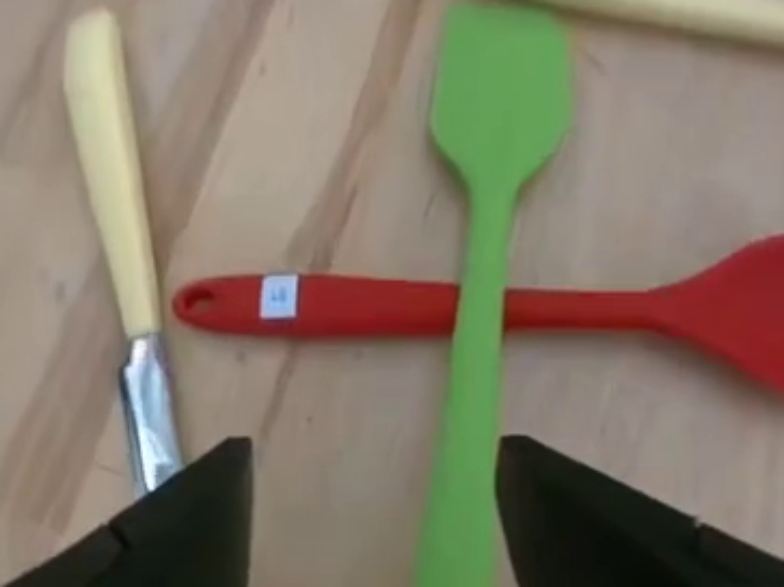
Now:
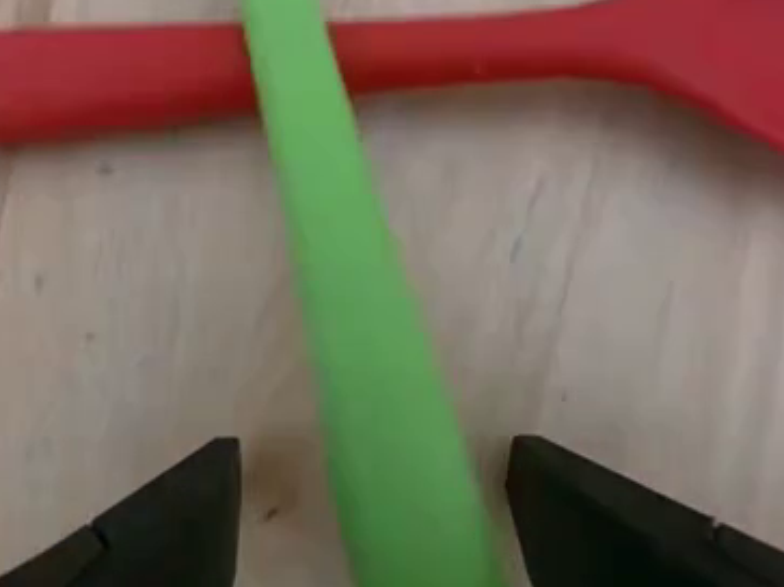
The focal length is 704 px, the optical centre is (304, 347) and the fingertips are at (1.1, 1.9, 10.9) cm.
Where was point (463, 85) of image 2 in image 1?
[573, 329]
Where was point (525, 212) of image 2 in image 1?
[611, 407]
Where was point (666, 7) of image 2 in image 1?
[700, 299]
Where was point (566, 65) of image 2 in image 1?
[637, 323]
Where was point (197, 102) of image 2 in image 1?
[419, 325]
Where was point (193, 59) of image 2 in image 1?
[424, 302]
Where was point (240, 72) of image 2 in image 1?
[450, 310]
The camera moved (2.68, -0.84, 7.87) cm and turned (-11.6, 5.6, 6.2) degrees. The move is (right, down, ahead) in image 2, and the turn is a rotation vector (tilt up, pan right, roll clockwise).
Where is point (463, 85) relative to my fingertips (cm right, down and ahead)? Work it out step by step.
Match in image 1: (573, 329)
Lens distortion: small
Without the rotation = (573, 329) rotated by (11.6, -5.6, -6.2) degrees = (492, 161)
Disparity in y = 161 - 85 = 76 px
Pixels from centre = 161 - 347 = -186 px
Depth = (focal length · move down - pixels from centre · move ahead) / disparity = (704 · (-0.84) - (-186) · 7.87) / 76 = (-591.36 - (-1463.82)) / 76 = 872.46 / 76 = 11.5 cm
Right of the camera = (x - centre x) · depth / focal length = (463 - 304) · 11.5 / 704 = 2.6 cm
Down from the camera = (y - centre y) · depth / focal length = (85 - 347) · 11.5 / 704 = -4.3 cm
Offset = (right, down, depth) - fingertips = (2.6, -4.3, 11.5) - (1.1, 1.9, 10.9) = (1.5, -6.2, 0.6) cm
Between the fingers? no
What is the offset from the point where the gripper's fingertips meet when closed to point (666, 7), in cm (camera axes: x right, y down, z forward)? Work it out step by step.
Match in image 1: (700, 299)
Lens distortion: small
Without the rotation = (700, 299) rotated by (11.6, -5.6, -6.2) degrees = (613, 119)
Disparity in y = 119 - 7 = 112 px
Pixels from centre = 119 - 347 = -228 px
Depth = (focal length · move down - pixels from centre · move ahead) / disparity = (704 · (-0.84) - (-228) · 7.87) / 112 = (-591.36 - (-1794.36)) / 112 = 1203 / 112 = 10.7 cm
Right of the camera = (x - centre x) · depth / focal length = (666 - 304) · 10.7 / 704 = 5.5 cm
Down from the camera = (y - centre y) · depth / focal length = (7 - 347) · 10.7 / 704 = -5.2 cm
Offset = (right, down, depth) - fingertips = (5.5, -5.2, 10.7) - (1.1, 1.9, 10.9) = (4.4, -7.1, -0.2) cm
Between the fingers? no
